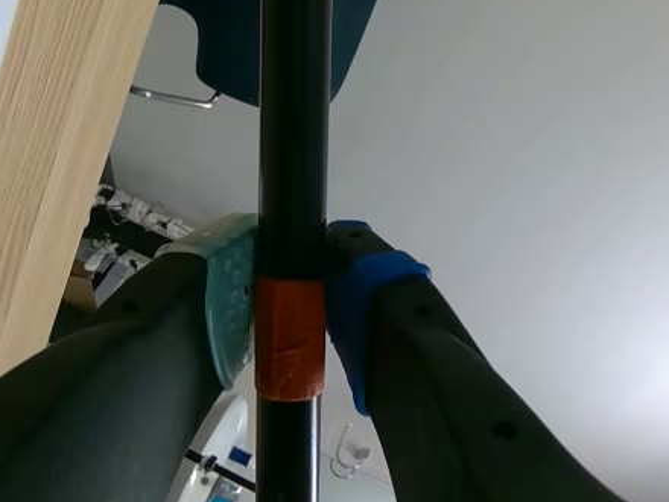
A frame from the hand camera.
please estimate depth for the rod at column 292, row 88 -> 0.11 metres
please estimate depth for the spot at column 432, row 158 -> 1.37 metres
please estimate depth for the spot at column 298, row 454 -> 0.12 metres
